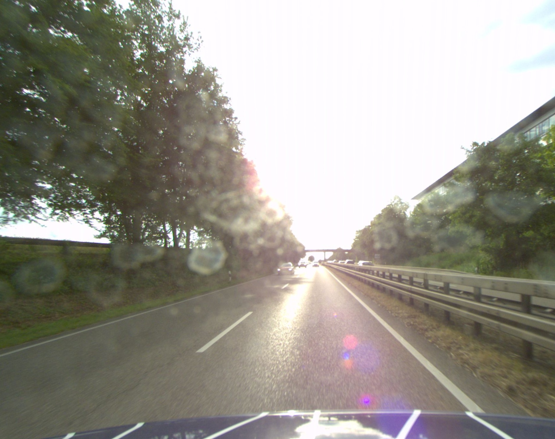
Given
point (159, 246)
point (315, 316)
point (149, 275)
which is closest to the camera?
point (315, 316)

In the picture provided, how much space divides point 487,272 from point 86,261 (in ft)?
99.1

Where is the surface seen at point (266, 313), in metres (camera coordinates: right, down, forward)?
(-0.29, 3.01, 9.26)

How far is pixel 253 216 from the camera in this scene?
36.5m

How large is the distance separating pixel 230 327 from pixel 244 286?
12.8m

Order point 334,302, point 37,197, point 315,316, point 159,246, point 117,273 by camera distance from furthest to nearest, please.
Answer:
point 159,246, point 117,273, point 37,197, point 334,302, point 315,316

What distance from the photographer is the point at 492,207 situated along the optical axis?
21.3 meters

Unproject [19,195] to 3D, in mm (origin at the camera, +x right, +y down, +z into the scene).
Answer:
(-8405, -651, 11339)

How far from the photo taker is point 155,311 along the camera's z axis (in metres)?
10.9

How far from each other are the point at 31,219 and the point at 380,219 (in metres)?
60.9

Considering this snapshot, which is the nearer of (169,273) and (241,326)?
(241,326)

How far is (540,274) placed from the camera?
1779 cm

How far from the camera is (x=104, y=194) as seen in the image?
1395 cm

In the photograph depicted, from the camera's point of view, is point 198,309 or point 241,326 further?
point 198,309

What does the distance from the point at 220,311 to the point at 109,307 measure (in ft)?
22.1

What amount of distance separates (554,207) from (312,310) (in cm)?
2495

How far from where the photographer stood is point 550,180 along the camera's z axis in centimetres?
2021

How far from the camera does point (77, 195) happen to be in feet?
41.9

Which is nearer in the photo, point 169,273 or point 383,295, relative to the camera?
point 383,295

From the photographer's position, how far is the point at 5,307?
10.8 metres

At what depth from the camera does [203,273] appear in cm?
2683

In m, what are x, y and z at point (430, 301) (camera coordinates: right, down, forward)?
(3.45, 1.80, 6.02)

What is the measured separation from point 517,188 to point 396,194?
37778 millimetres
